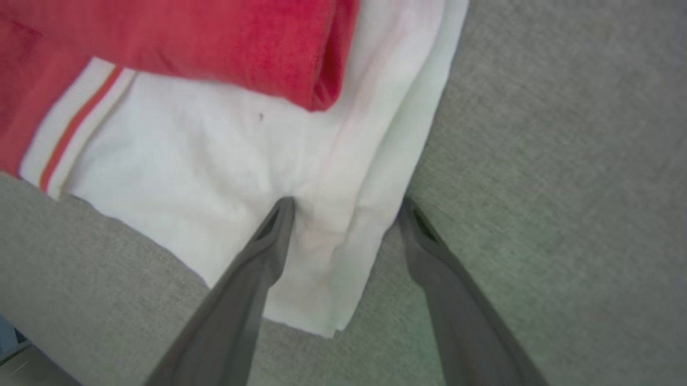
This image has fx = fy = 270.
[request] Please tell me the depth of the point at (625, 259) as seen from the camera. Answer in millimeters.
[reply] It's roughly 82 millimeters from the lens.
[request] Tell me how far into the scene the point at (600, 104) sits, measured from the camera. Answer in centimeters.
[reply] Depth: 7.5 centimeters.
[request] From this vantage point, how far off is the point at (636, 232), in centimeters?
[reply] The camera is 8.1 centimeters from the point at (636, 232).
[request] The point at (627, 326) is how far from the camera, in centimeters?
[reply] Roughly 8.6 centimeters.
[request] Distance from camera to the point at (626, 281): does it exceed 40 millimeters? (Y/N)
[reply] Y
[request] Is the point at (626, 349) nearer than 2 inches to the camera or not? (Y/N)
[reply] N
